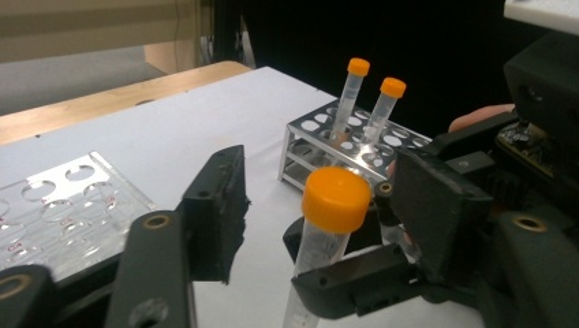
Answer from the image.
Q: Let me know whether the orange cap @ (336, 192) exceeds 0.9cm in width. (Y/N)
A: Y
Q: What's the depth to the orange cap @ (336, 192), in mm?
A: 94mm from the camera.
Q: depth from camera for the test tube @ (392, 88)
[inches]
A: I'd estimate 10.6in.
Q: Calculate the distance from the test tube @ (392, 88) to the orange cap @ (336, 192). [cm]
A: 20.6cm
